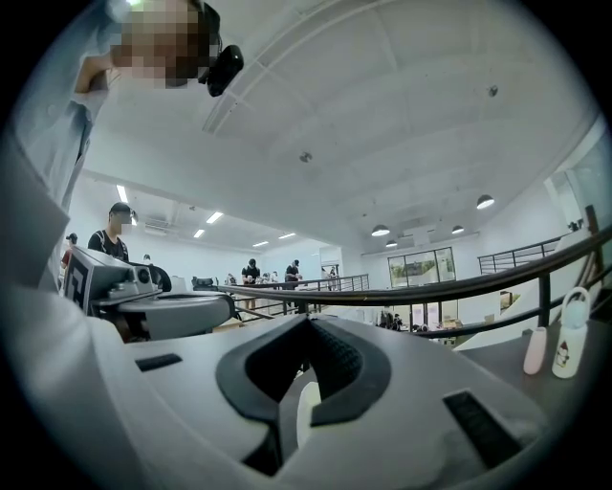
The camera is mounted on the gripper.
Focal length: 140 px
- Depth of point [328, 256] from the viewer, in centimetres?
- 588.6 cm
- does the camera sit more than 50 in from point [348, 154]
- Yes
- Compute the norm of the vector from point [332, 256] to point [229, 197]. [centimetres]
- 447.8 cm
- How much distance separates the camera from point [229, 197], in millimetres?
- 2270 mm
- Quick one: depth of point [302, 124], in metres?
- 2.123 m
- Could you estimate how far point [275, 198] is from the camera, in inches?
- 118.7 in
